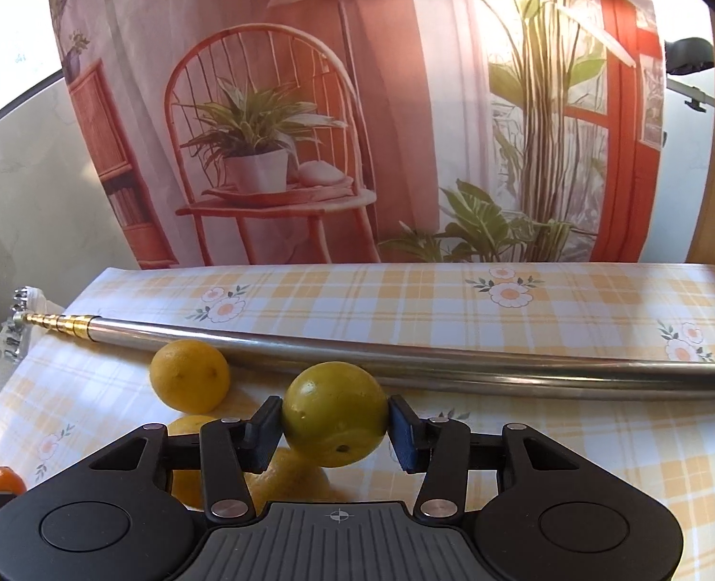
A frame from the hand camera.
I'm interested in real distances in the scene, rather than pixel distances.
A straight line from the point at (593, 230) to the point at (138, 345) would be 25.6in long.
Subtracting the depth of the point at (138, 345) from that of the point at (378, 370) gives -2.7in.
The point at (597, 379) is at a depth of 7.1in.
